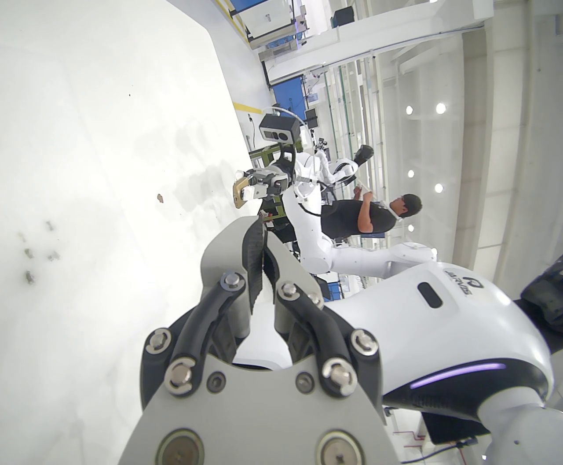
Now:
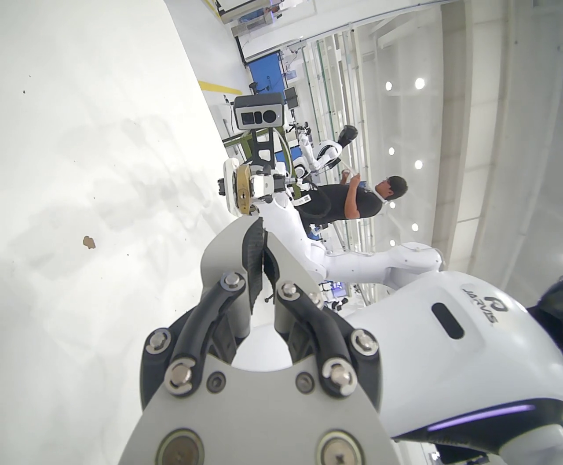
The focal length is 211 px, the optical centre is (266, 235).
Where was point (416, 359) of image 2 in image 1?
[400, 325]
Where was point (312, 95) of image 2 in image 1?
[332, 117]
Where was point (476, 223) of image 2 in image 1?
[498, 250]
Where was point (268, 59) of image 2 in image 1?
[291, 82]
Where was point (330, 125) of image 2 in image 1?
[349, 146]
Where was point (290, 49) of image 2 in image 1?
[313, 74]
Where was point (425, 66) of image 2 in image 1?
[446, 91]
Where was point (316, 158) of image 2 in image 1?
[331, 173]
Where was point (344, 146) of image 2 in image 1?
[360, 164]
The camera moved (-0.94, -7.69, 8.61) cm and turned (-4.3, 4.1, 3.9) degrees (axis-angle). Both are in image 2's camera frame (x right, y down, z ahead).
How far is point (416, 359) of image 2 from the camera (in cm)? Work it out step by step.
In image 1: (400, 325)
Lens distortion: too large to triangulate
Depth: about 31.6 cm
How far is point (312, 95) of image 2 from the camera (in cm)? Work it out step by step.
In image 1: (332, 117)
Lens distortion: small
Without the rotation = (332, 117) rotated by (4.3, -4.1, -3.9) degrees = (310, 94)
Disparity in x = 310 - 312 = -2 px, too small to triangulate
Depth: about 495.2 cm
